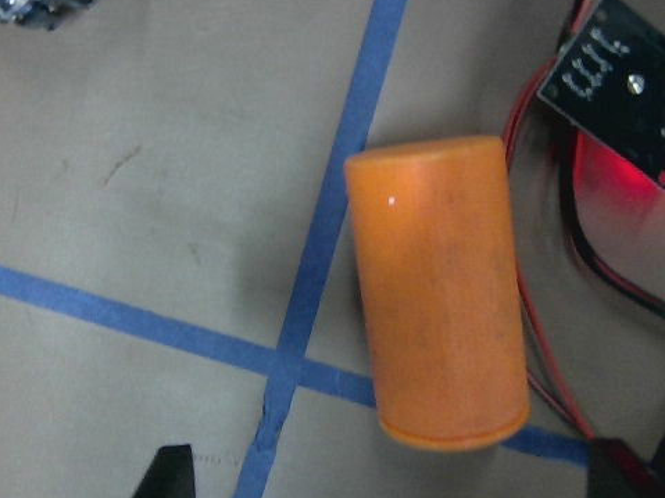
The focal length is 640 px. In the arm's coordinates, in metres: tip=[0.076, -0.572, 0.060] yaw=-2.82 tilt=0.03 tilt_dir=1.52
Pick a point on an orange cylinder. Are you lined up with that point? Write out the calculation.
Orange cylinder: at (429, 201)
Where the gripper would land: (379, 408)
Offset right in the image ≈ 0.013 m
Offset up in the image ≈ 0.062 m
Image right, in the arm's axes = (cos(yaw), sin(yaw)) = (cos(-2.82), sin(-2.82)) = (-0.949, -0.316)
Image up, in the arm's axes = (-sin(yaw), cos(yaw)) = (0.316, -0.949)
Move = offset right · image right + offset up · image up = 0.013 · (-0.949, -0.316) + 0.062 · (0.316, -0.949) = (0.007, -0.063) m
New position = tip + move = (0.076, -0.572) + (0.007, -0.063) = (0.083, -0.635) m
Length of the move = √(0.007² + (-0.063)²) = 0.063 m
Lined up (within 0.02 m)? 0.063 ≥ 0.02, so no
